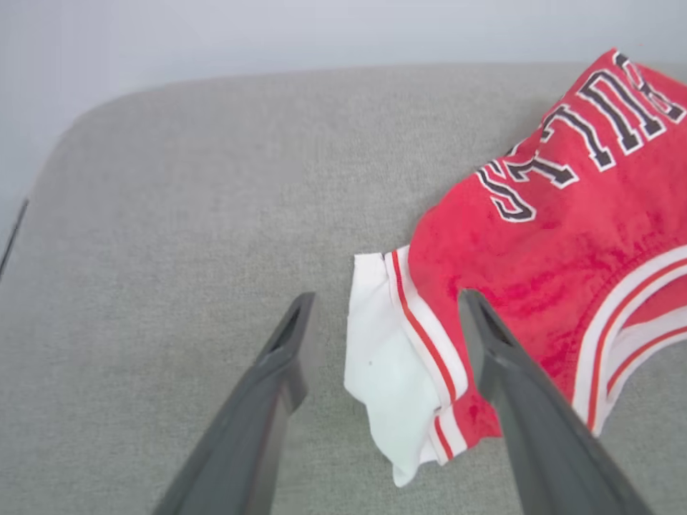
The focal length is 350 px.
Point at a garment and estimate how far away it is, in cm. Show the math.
Pixel: (627, 234)
Opposite edges: (489, 162), (625, 380)
Size in the image = sqrt((625 - 489)^2 + (380 - 162)^2) = 257 px
Real size: about 16.3 cm
Depth = focal length * real size / size in the image = 350 * 16.3 / 257 = 22.2 cm
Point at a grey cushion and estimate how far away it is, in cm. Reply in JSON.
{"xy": [220, 187], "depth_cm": 26.8}
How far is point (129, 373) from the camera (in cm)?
20.9
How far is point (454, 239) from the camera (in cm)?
21.9
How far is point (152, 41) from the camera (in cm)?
40.3
